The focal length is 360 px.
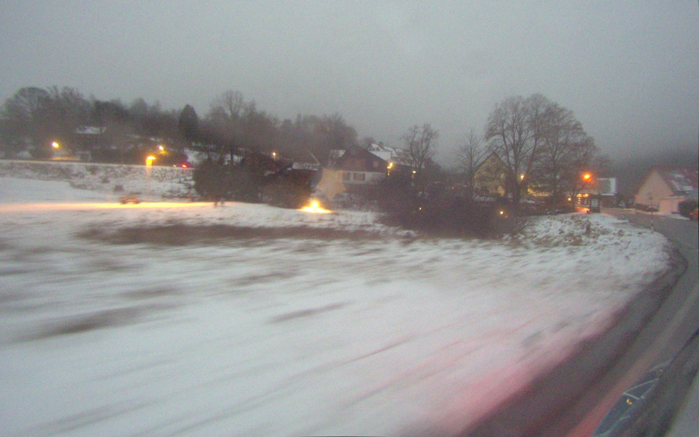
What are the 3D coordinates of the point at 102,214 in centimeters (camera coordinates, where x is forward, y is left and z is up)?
(2732, 1829, 0)

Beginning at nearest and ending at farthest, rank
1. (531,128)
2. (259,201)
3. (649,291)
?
1. (649,291)
2. (259,201)
3. (531,128)

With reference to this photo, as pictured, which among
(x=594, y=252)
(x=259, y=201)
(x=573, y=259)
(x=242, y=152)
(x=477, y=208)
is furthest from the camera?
(x=242, y=152)

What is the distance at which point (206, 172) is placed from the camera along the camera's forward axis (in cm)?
5553

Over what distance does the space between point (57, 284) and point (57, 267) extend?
2.23 m

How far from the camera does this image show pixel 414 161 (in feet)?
230

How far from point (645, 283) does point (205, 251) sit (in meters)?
11.3

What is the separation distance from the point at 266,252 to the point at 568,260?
9.14 meters

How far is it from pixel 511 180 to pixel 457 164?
59.0 ft

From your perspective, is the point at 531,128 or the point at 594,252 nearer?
the point at 594,252

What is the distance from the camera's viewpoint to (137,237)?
14046 millimetres

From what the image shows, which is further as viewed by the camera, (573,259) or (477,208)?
(477,208)

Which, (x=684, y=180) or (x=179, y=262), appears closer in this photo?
(x=179, y=262)

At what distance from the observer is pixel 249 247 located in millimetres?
11867

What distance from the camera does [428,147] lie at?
71.1 metres

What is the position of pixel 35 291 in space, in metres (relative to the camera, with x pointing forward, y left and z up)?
(4.99, 4.27, -1.02)

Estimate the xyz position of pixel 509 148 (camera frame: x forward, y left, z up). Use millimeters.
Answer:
(76087, -34704, 13300)

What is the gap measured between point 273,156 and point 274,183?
44.2ft

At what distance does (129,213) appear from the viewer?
96.8 ft

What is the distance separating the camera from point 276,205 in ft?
165

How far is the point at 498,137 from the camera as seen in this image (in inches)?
3057

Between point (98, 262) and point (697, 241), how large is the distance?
24.9 m

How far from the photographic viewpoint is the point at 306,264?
863cm
